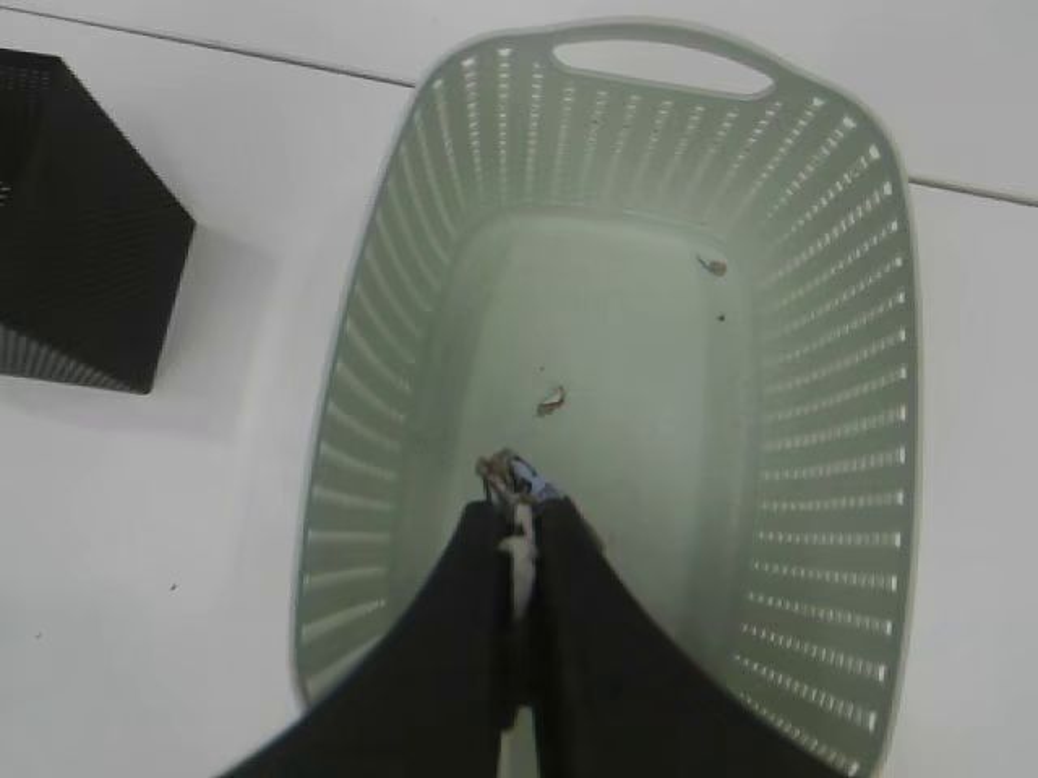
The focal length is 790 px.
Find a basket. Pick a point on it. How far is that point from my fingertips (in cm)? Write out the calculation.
Where the fingertips would meet: pixel (514, 525), depth ≈ 12.1 cm
Basket: pixel (686, 260), depth ≈ 31.3 cm
Ahead = object depth - fingertip depth = 31.3 - 12.1 = 19.2 cm
Right of the fingertips ≈ 6.6 cm
Down from the fingertips ≈ -6.4 cm
Distance = √(ahead² + right² + down²) = √(19.2² + 6.6² + (-6.4)²) = 21.3 cm
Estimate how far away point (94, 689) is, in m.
0.27
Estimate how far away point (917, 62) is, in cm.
34.5
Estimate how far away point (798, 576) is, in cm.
25.0
